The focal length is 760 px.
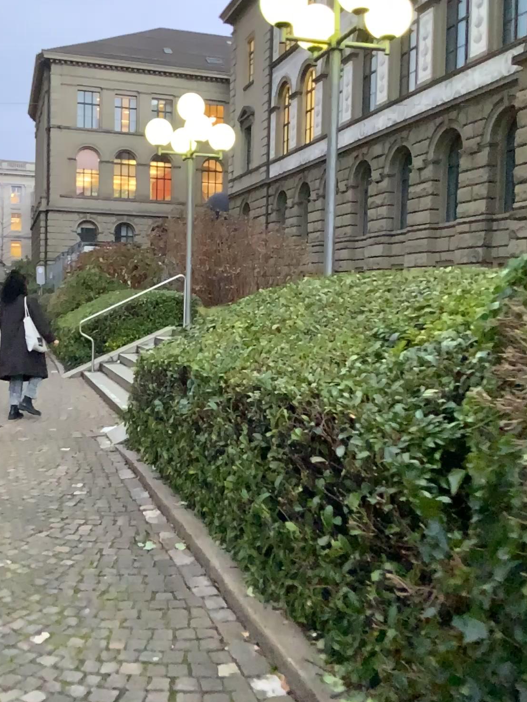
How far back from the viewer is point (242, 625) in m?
3.30

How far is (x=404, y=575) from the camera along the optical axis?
8.31 ft

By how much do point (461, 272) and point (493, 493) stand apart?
2.20 m

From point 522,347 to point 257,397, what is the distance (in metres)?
1.83

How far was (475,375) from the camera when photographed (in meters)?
3.00

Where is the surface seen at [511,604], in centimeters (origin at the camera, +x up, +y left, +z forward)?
(-63, -62, 195)

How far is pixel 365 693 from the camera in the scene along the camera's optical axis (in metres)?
2.57

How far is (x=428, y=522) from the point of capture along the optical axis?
2.47 m

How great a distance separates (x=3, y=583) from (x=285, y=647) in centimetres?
155

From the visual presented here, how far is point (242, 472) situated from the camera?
147 inches

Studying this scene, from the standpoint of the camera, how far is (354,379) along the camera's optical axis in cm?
336

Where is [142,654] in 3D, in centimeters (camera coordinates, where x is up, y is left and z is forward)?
(-121, 48, 306)

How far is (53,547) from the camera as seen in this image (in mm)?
4267

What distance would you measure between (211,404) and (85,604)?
137cm

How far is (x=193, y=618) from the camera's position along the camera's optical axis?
339cm

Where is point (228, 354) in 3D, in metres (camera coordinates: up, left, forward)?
(-0.02, 0.22, 4.85)
